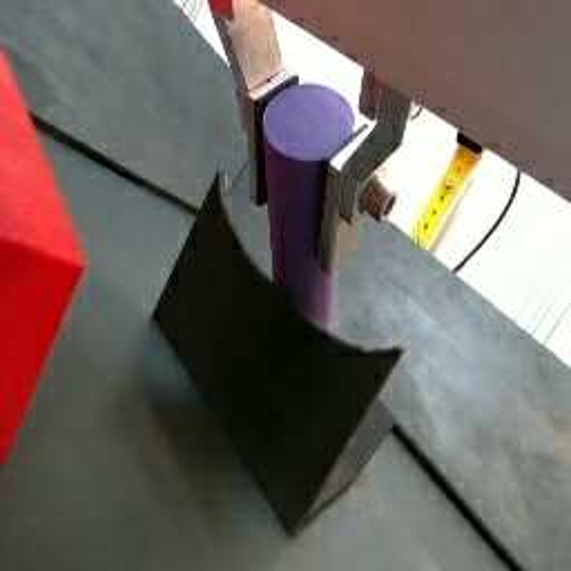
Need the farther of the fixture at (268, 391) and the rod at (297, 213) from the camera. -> The fixture
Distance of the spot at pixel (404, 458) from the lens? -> Roughly 31.3 centimetres
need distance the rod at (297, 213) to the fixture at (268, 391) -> Roughly 6.5 centimetres
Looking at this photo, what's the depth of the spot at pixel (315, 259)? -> Roughly 14.3 centimetres
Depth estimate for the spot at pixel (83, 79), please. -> Roughly 33.9 centimetres
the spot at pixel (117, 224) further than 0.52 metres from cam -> No
